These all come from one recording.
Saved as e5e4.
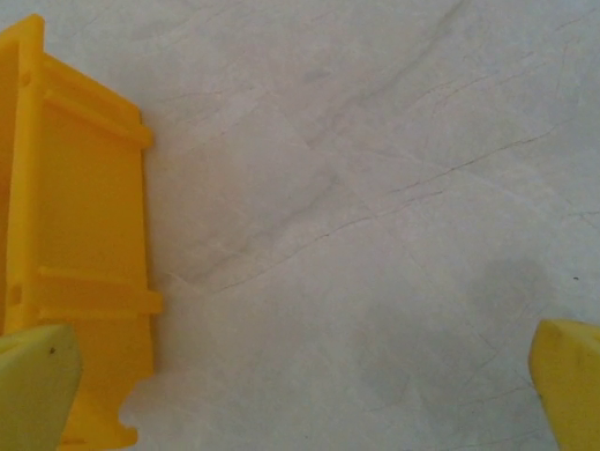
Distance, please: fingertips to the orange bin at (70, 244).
It's 127 mm.
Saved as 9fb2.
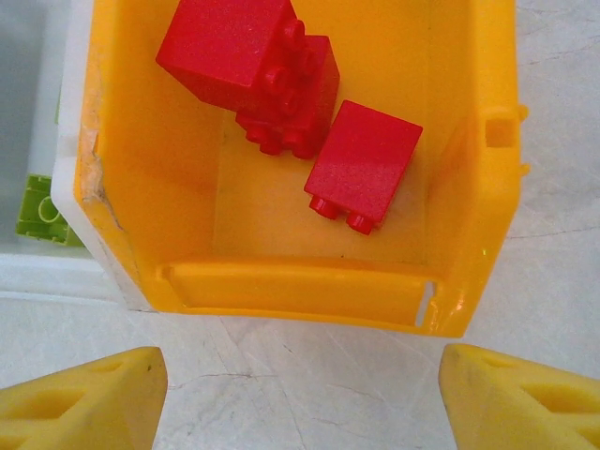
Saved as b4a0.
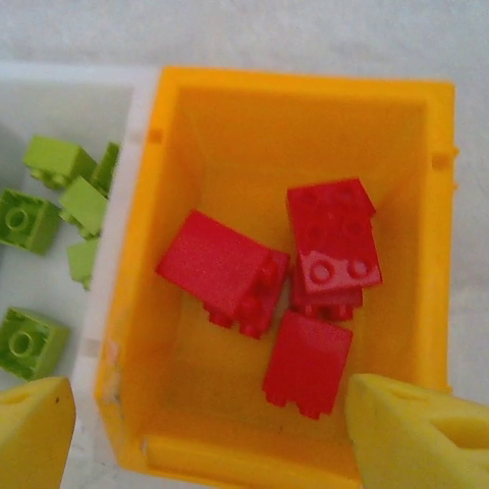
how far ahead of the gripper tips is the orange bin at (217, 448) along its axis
Estimated 46 mm.
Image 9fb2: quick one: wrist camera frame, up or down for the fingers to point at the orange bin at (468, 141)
Up, in the image.
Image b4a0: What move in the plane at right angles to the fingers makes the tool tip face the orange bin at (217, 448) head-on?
Go 5 mm right and 80 mm down.
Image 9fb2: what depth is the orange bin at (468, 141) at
93 mm, roughly.
